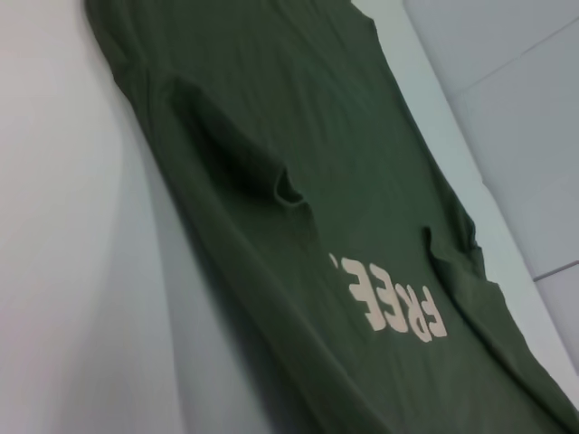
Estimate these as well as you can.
the spot at 63,389 depth value	19.0 cm.
depth separation the spot at 107,62 to the spot at 499,136	70.5 cm.
deeper of the spot at 115,17 and the spot at 24,319	The spot at 115,17.
